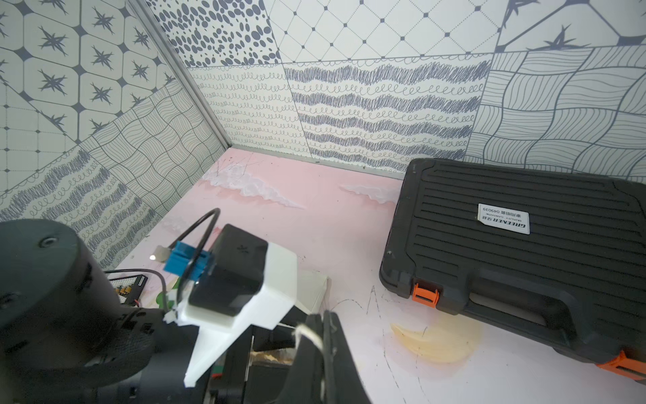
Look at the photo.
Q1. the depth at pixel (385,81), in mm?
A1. 453

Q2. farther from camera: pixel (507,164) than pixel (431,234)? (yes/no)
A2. yes

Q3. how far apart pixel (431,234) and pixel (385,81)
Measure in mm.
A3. 290

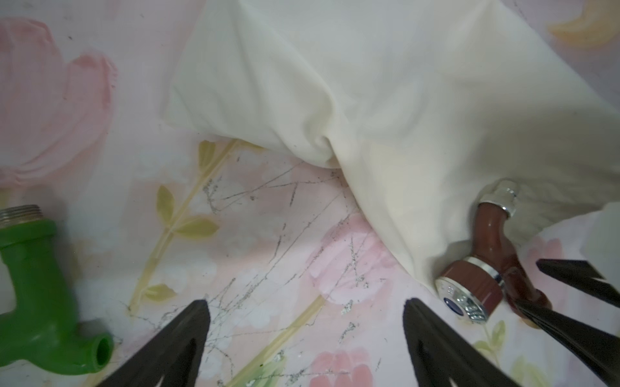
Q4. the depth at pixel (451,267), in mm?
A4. 174

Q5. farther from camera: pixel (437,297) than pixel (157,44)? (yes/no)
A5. yes

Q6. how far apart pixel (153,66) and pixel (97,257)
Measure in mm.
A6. 135

